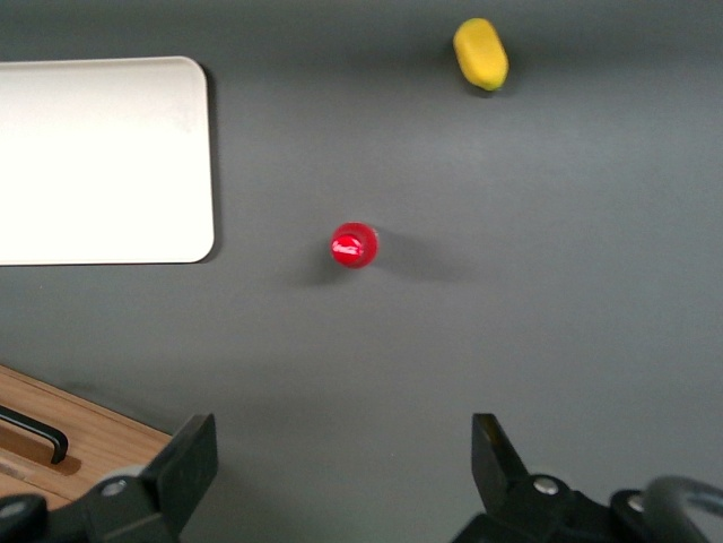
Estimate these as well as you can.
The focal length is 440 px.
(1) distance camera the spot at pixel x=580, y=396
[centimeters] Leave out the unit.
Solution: 59.1
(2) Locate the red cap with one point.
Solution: x=353, y=244
